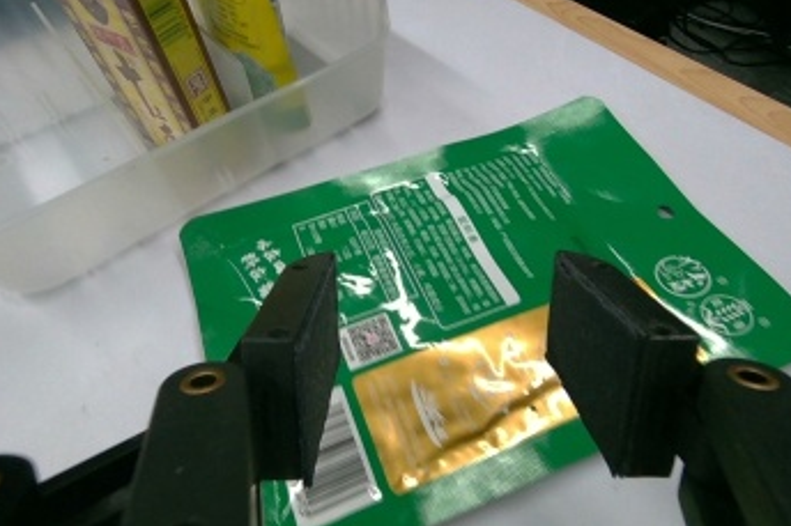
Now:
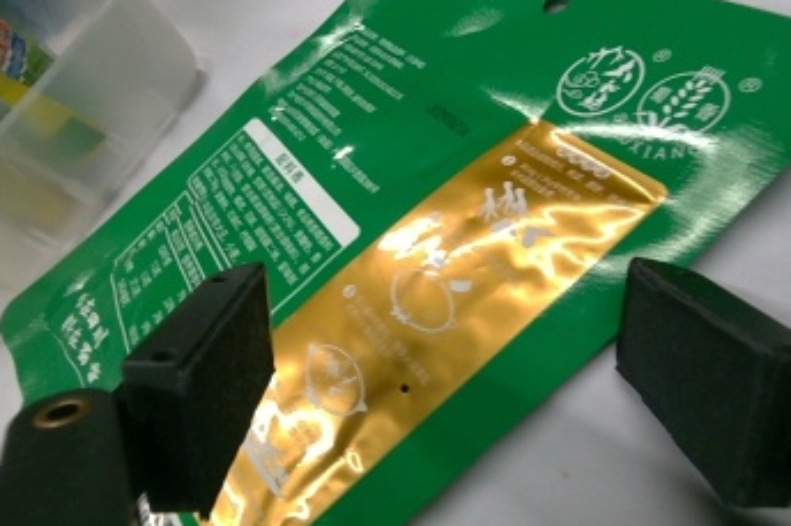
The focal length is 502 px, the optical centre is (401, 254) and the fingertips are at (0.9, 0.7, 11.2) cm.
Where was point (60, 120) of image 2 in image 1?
[296, 104]
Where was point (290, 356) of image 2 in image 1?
[460, 360]
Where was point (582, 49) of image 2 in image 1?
[676, 250]
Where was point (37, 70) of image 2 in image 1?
[301, 62]
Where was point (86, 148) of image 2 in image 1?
[294, 128]
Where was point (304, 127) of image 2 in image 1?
[482, 205]
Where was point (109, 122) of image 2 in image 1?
[317, 117]
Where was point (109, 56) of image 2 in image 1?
[351, 77]
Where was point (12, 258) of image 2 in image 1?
[200, 181]
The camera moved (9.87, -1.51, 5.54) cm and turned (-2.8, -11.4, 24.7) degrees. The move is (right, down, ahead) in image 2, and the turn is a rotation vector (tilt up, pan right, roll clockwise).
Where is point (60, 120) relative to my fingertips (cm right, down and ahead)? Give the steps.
Same point in image 1: (296, 104)
Lens distortion: small
With the camera's turn undone = (296, 104) rotated by (2.8, 11.4, -24.7) degrees = (337, 119)
Parallax in x = 337 - 60 = 277 px
Pixels from centre = 337 - 401 = -64 px
Depth = (focal length * move right - pixels from centre * move ahead) / parallax = (502 * 9.87 - (-64) * 5.54) / 277 = (4954.74 - (-354.56)) / 277 = 5309.3 / 277 = 19.2 cm
Right of the camera: about -13.2 cm
Down from the camera: about -5.2 cm
From the fingertips = (right, down, depth) - fingertips = (-13.2, -5.2, 19.2) - (0.9, 0.7, 11.2) = (-14.1, -5.9, 8.0) cm
Between the fingers? no
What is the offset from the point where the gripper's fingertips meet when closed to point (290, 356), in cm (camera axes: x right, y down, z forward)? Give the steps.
Same point in image 1: (460, 360)
Lens distortion: small
With the camera's turn undone = (460, 360) rotated by (2.8, 11.4, -24.7) degrees = (597, 283)
Parallax in x = 597 - 290 = 307 px
Pixels from centre = 597 - 401 = 196 px
Depth = (focal length * move right - pixels from centre * move ahead) / parallax = (502 * 9.87 - 196 * 5.54) / 307 = (4954.74 - 1085.84) / 307 = 3868.9 / 307 = 12.6 cm
Right of the camera = (x - centre x) * depth / focal length = (290 - 401) * 12.6 / 502 = -2.8 cm
Down from the camera = (y - centre y) * depth / focal length = (356 - 254) * 12.6 / 502 = 2.6 cm
From the fingertips = (right, down, depth) - fingertips = (-2.8, 2.6, 12.6) - (0.9, 0.7, 11.2) = (-3.7, 1.9, 1.4) cm
Between the fingers? no
